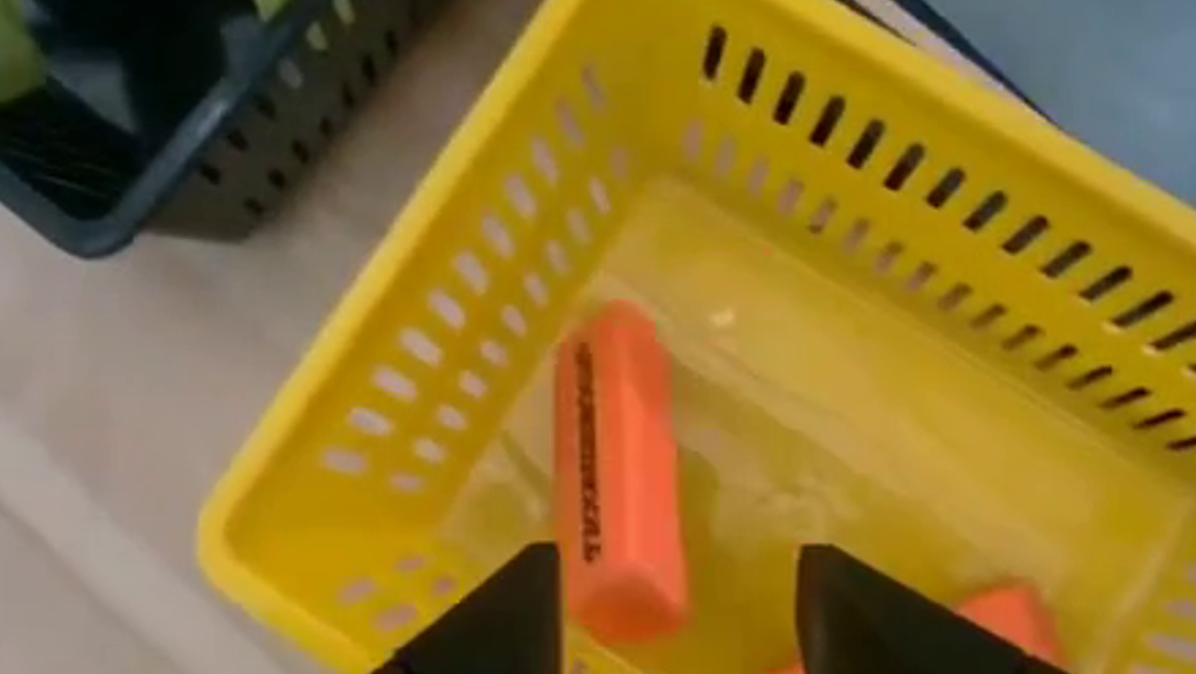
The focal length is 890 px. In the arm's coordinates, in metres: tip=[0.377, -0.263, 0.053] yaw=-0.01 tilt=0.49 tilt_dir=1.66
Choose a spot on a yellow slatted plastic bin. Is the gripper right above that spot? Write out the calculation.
Yellow slatted plastic bin: pixel (1020, 384)
Going straight down, the gripper lands at: (685, 577)
Offset right in the picture ≈ 0.066 m
Offset up in the picture ≈ 0.036 m
Picture right, in the arm's axes = (cos(yaw), sin(yaw)) = (cos(-0.01), sin(-0.01)) = (1.000, -0.010)
Picture up, in the arm's axes = (-sin(yaw), cos(yaw)) = (0.010, 1.000)
Move = offset right × picture right + offset up × picture up = 0.066 × (1.000, -0.010) + 0.036 × (0.010, 1.000) = (0.066, 0.035) m
Target = tip + move = (0.377, -0.263) + (0.066, 0.035) = (0.443, -0.228) m
Length of the move = √(0.066² + 0.035²) = 0.075 m
Lined up (within 0.02 m)? 0.075 ≥ 0.02, so no
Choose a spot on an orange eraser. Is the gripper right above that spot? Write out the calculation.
Orange eraser: pixel (615, 449)
Going straight down, the gripper lands at: (685, 577)
Offset right in the picture ≈ -0.011 m
Offset up in the picture ≈ 0.021 m
Picture right, in the arm's axes = (cos(yaw), sin(yaw)) = (cos(-0.01), sin(-0.01)) = (1.000, -0.010)
Picture up, in the arm's axes = (-sin(yaw), cos(yaw)) = (0.010, 1.000)
Move = offset right × picture right + offset up × picture up = -0.011 × (1.000, -0.010) + 0.021 × (0.010, 1.000) = (-0.011, 0.021) m
Target = tip + move = (0.377, -0.263) + (-0.011, 0.021) = (0.366, -0.242) m
Length of the move = √((-0.011)² + 0.021²) = 0.024 m
Lined up (within 0.02 m)? 0.024 ≥ 0.02, so no
